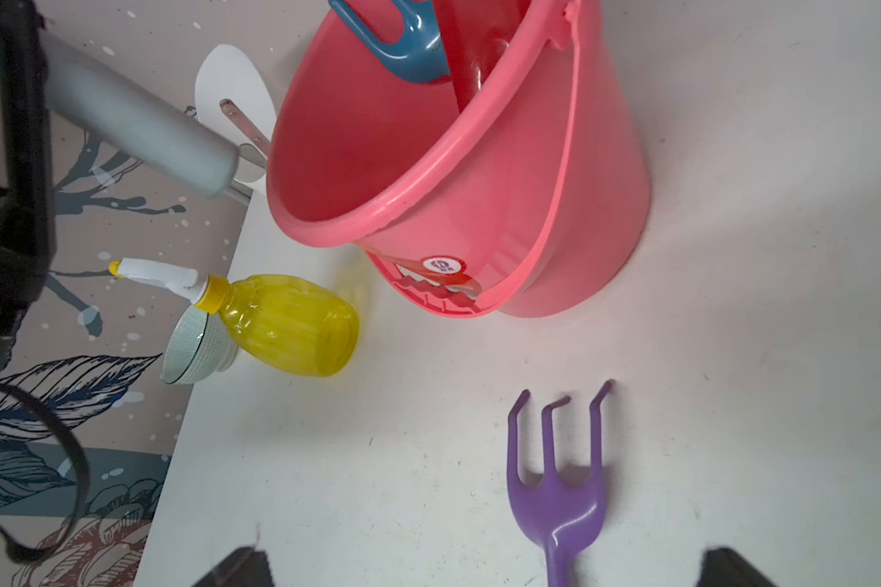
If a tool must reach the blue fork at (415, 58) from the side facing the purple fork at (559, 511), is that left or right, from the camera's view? right
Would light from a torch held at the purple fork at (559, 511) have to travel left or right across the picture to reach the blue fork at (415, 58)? left
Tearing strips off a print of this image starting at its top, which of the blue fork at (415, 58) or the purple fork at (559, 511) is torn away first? the blue fork
